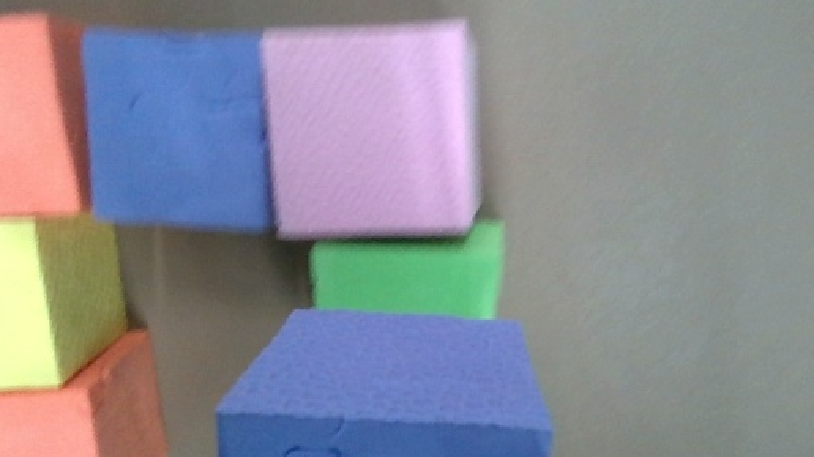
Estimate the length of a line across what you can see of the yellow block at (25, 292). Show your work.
True size ≈ 6.0 cm
Opposite edges: (22, 217), (29, 390)
Apparent size = sqrt((29 - 22)^2 + (390 - 217)^2) = 173 px
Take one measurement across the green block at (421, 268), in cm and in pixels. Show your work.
True size ≈ 6.0 cm
Opposite edges: (309, 268), (502, 268)
Apparent size = 502 - 309 = 193 px
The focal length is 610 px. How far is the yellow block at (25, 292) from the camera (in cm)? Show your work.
Depth = focal length * true size / apparent size = 610 * 6.0 / 173 = 21.2 cm
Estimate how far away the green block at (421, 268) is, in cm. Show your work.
Depth = focal length * true size / apparent size = 610 * 6.0 / 193 = 19.0 cm
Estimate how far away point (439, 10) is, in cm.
22.9
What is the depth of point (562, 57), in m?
0.229
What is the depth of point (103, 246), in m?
0.246
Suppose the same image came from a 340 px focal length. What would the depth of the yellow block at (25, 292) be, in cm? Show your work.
Depth = focal length * true size / apparent size = 340 * 6.0 / 173 = 11.8 cm
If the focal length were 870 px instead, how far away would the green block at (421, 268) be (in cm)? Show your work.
Depth = focal length * true size / apparent size = 870 * 6.0 / 193 = 27.0 cm
